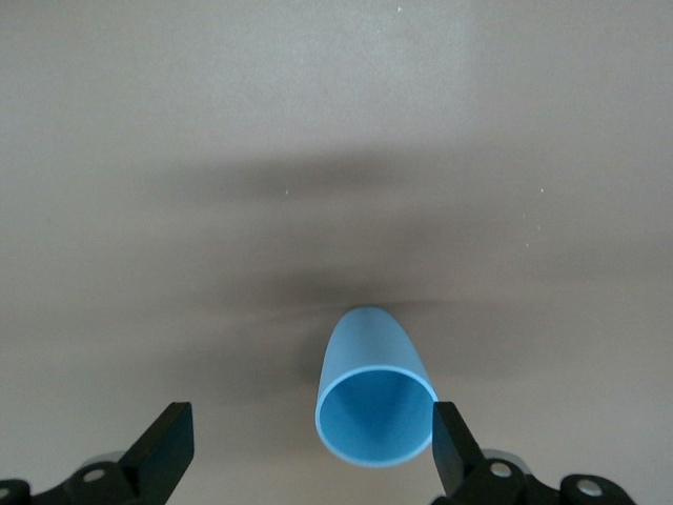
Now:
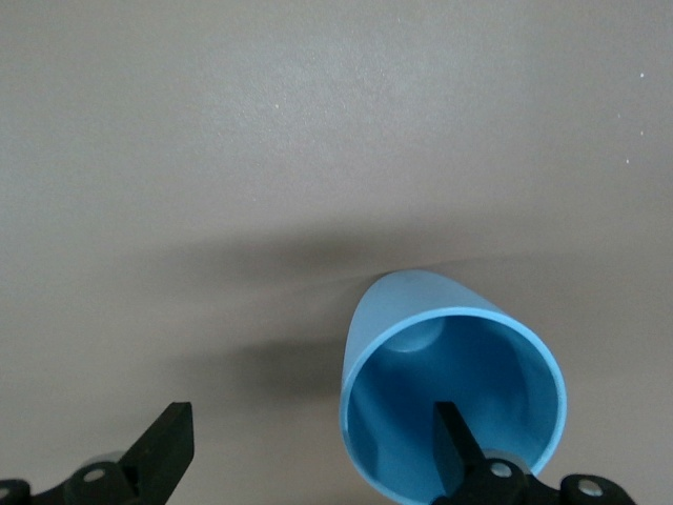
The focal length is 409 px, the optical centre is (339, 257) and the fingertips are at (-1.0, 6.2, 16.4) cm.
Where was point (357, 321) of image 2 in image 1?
[329, 353]
